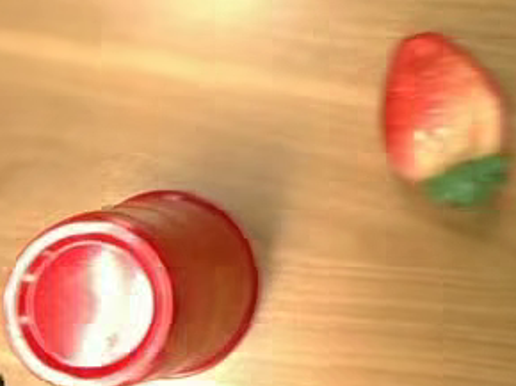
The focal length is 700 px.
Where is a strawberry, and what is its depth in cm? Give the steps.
Pixel: (445, 120)
Edge pixels: (445, 38), (445, 205)
Size in the image = 205 - 38 = 167 px
True size ≈ 8.1 cm
Distance from the camera = focal length * true size / size in the image = 700 * 8.1 / 167 = 34.0 cm
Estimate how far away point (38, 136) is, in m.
0.362
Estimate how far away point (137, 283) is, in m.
0.244
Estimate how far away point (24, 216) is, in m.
0.359
